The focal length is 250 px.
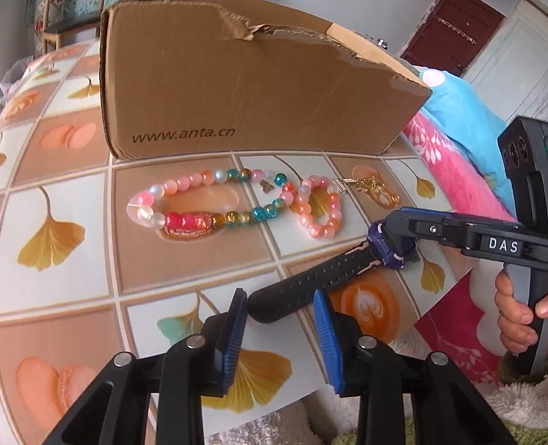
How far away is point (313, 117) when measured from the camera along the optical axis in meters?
0.194

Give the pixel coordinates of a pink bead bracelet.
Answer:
(323,209)

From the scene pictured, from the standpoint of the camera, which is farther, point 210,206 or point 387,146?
point 387,146

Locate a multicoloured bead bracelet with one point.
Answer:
(197, 204)

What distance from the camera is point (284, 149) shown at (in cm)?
21.8

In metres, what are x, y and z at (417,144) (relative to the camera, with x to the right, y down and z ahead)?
(0.273, -0.155, 0.394)

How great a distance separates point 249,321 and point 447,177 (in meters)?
0.426

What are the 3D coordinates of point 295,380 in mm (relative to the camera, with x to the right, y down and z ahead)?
(11, 85, 111)

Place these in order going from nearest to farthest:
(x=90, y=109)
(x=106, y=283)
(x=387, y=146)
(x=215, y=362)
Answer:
(x=215, y=362), (x=106, y=283), (x=90, y=109), (x=387, y=146)

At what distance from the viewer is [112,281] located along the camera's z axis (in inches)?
4.24

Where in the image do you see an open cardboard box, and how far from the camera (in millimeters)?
[245, 85], 145 millimeters

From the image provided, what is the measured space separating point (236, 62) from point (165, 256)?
0.404 feet

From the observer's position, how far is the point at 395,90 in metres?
0.189

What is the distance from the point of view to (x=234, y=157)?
0.192m

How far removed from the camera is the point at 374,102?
0.199 metres

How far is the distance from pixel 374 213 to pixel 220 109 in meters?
0.160

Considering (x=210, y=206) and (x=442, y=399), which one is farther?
(x=210, y=206)

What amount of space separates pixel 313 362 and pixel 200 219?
0.108 metres

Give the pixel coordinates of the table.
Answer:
[58,192]

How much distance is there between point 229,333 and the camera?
79 mm

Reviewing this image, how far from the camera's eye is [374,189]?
237 millimetres
